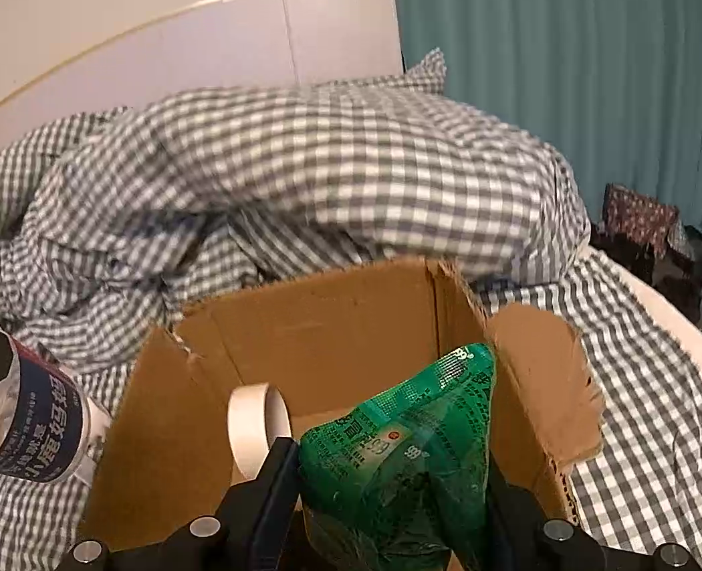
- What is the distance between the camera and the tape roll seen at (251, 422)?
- 30.3 cm.
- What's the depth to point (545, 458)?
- 15.9 cm.
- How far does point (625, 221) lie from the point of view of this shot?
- 153.9 cm.
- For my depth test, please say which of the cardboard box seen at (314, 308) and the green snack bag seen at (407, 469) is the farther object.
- The cardboard box.
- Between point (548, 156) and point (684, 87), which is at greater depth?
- Point (684, 87).
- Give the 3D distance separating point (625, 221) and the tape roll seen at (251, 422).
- 183.4 cm.
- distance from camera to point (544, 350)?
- 19.7 cm.
